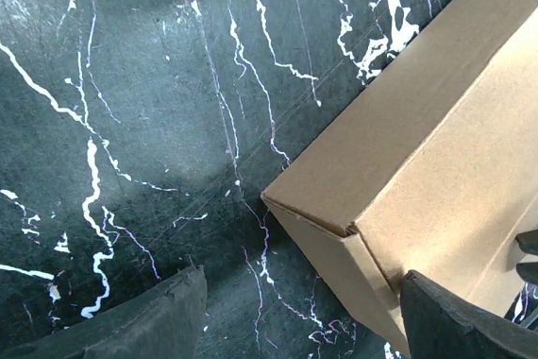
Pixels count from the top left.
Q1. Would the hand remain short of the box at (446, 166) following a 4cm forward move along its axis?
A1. No.

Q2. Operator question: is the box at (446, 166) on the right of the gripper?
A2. Yes.

